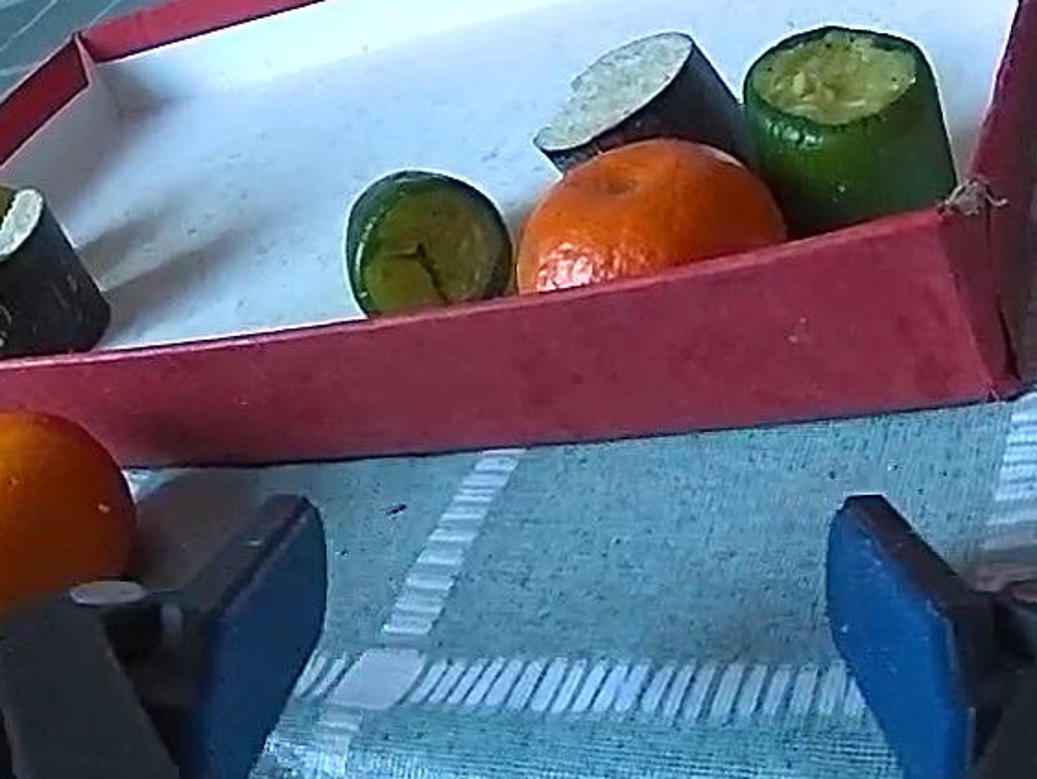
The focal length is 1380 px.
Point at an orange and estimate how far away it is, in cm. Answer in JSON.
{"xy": [628, 209], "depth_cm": 21.3}
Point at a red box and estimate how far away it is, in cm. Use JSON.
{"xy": [207, 119], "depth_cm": 41.7}
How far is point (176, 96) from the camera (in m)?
0.446
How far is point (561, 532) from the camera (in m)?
0.208
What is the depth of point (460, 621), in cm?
19.9
